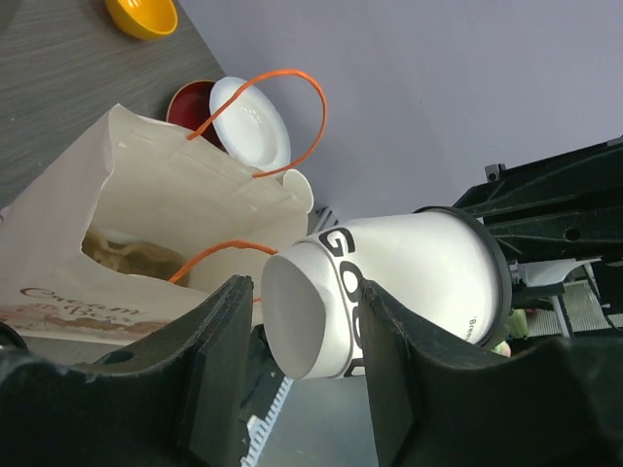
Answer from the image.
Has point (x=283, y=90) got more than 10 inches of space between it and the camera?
Yes.
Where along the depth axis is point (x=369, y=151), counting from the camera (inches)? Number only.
32.7
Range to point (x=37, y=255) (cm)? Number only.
24.8
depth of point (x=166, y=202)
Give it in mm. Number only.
394
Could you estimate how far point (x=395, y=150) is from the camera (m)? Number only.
0.809
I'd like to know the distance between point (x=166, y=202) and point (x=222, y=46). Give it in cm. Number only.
53.9
